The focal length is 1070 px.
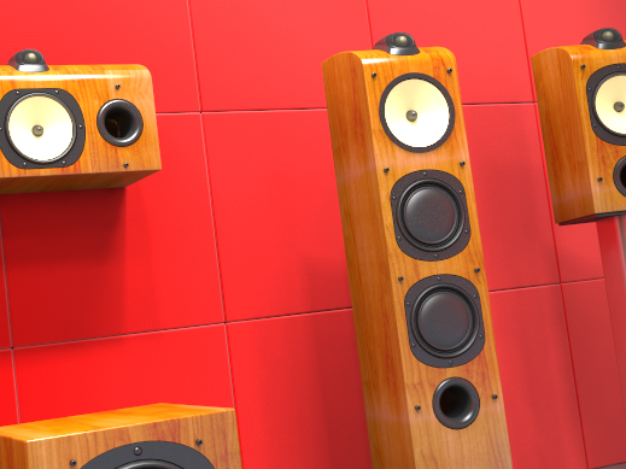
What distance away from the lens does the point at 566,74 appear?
95.6 inches

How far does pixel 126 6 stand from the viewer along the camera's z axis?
245 cm

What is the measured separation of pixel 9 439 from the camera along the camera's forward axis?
1.73 metres

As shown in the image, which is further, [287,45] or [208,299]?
[287,45]

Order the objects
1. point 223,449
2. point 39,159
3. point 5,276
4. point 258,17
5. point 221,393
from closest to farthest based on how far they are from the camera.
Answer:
1. point 223,449
2. point 39,159
3. point 5,276
4. point 221,393
5. point 258,17

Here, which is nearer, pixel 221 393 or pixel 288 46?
pixel 221 393

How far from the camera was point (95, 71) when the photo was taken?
2.16 m

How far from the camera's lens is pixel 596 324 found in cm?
301

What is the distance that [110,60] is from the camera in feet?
7.93

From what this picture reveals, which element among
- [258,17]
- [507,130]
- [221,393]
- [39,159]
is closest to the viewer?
[39,159]

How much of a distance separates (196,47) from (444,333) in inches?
36.4

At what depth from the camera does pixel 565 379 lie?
9.63ft

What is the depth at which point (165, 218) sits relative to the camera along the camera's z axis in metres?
2.44

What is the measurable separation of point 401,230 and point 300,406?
2.06 ft

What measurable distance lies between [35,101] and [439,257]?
2.82ft

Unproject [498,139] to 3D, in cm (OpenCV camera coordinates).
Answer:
(50, -26, 293)

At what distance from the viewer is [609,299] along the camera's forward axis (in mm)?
2516

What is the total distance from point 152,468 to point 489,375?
747mm

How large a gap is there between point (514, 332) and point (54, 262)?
125 centimetres

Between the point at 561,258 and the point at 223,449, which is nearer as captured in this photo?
the point at 223,449

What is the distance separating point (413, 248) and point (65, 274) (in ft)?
2.50

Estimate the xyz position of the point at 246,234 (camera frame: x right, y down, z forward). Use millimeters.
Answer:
(-158, 0, 2532)

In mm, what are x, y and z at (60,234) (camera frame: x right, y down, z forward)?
(-554, 0, 2314)
